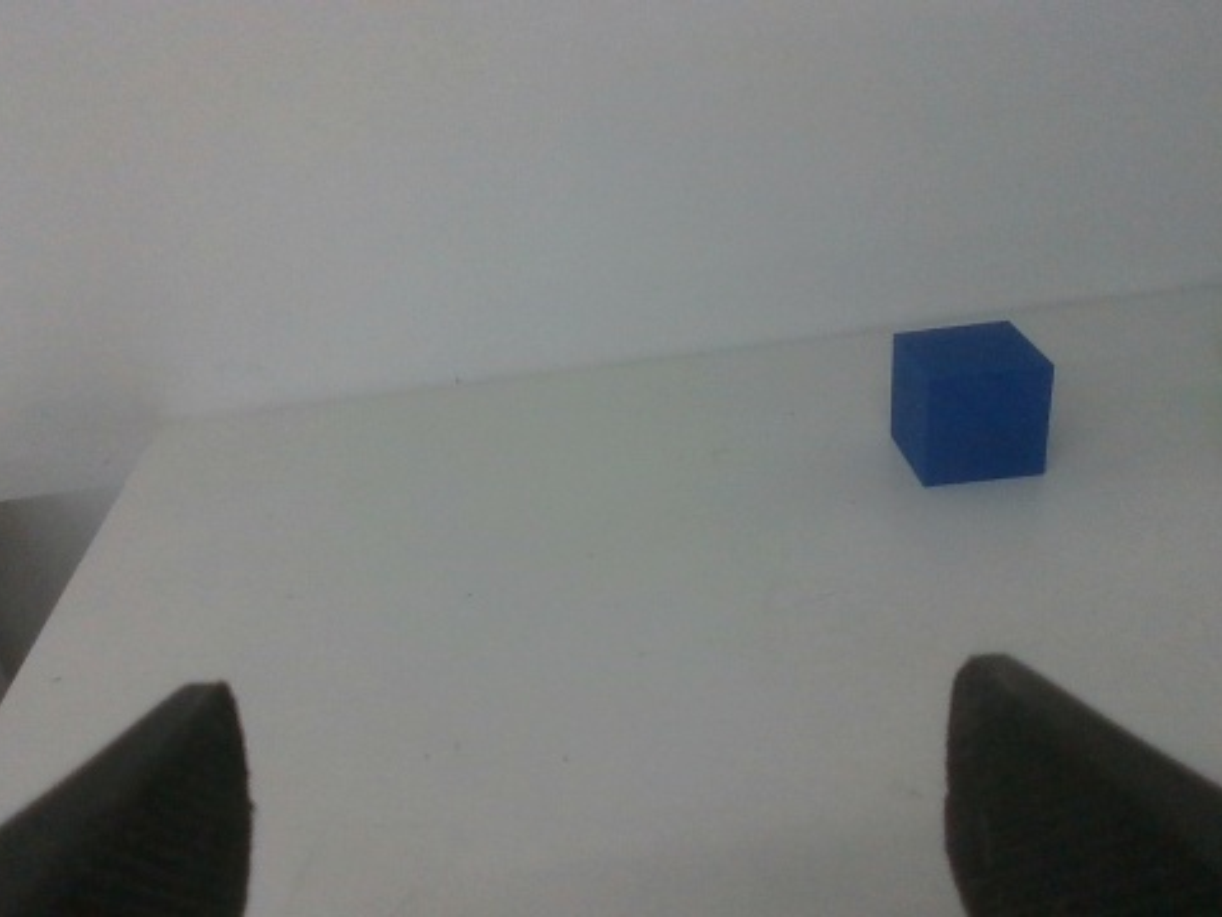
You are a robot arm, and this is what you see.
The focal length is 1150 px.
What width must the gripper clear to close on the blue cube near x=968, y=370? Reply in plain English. Measured across, the blue cube near x=968, y=370 comes to 6.6 cm.
